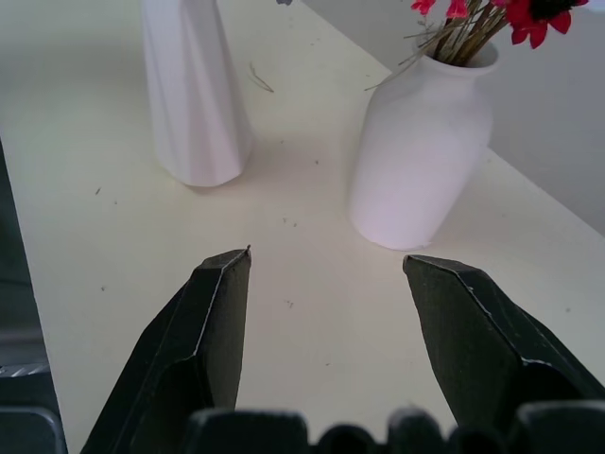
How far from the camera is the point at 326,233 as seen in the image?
0.966 ft

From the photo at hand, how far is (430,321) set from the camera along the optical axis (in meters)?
0.089

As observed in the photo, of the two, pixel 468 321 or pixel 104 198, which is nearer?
pixel 468 321

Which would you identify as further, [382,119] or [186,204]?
[186,204]

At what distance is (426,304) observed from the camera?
0.091 meters

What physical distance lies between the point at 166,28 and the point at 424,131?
0.161 metres

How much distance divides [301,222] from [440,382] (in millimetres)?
220

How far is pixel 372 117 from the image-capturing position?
0.225 metres

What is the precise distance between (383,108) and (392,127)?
1.3cm

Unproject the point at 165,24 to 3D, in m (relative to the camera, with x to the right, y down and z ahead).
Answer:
(-0.077, -0.118, 0.215)

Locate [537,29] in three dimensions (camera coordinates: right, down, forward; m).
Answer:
(0.096, -0.079, 0.149)

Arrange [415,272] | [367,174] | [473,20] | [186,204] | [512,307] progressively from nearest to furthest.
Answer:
1. [512,307]
2. [415,272]
3. [473,20]
4. [367,174]
5. [186,204]

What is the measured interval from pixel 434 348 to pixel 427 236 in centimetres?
21.1

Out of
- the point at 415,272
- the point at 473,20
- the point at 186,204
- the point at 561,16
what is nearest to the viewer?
the point at 415,272

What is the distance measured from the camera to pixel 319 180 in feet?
1.073

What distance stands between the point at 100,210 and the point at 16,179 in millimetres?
82

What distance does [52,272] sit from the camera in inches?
9.99

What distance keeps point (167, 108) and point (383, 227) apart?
6.72 inches

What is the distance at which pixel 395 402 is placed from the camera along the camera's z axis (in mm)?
213

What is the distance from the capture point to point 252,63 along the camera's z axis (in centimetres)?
43.7

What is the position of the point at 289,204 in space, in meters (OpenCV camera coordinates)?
(-0.007, -0.018, 0.308)

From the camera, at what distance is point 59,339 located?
0.227 meters

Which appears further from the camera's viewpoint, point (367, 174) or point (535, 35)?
point (367, 174)
